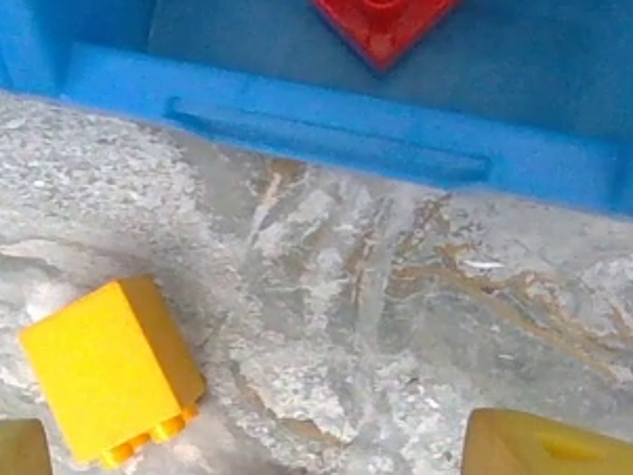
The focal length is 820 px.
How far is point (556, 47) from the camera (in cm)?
23.1
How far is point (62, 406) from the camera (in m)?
0.215
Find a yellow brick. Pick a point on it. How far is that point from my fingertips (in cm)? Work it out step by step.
Where the fingertips would meet: at (258, 454), depth: about 9.3 cm
Yellow brick: at (123, 383), depth: about 21.2 cm
Ahead = object depth - fingertip depth = 21.2 - 9.3 = 11.9 cm
Right of the fingertips: about -3.4 cm
Down from the fingertips: about 2.7 cm
Distance = sqrt(ahead^2 + right^2 + down^2) = sqrt(11.9^2 + (-3.4)^2 + 2.7^2) = 12.7 cm
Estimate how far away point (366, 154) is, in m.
0.199
